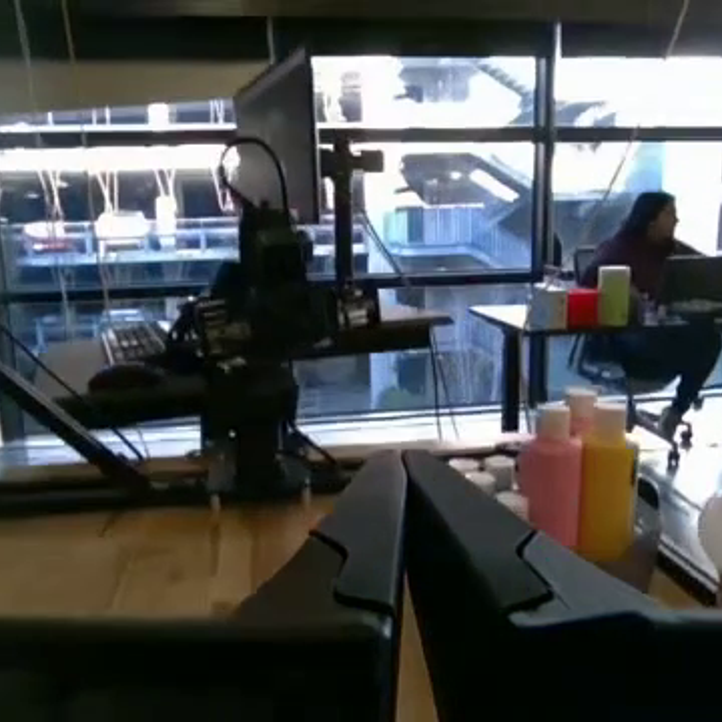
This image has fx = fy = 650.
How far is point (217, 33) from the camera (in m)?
3.222
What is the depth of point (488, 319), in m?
2.725
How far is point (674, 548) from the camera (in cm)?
59.4
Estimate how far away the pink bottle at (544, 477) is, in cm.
50.3
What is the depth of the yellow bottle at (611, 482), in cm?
53.8
